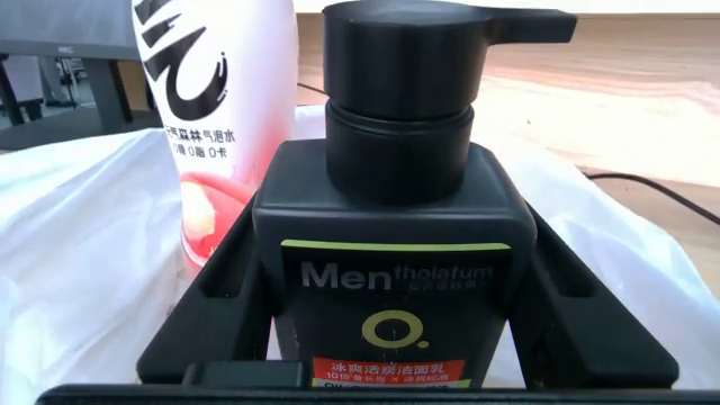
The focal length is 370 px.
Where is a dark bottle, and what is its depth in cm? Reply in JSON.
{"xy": [396, 231], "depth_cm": 8.2}
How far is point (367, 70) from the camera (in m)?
0.070
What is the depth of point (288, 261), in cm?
8.6
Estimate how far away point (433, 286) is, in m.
0.089
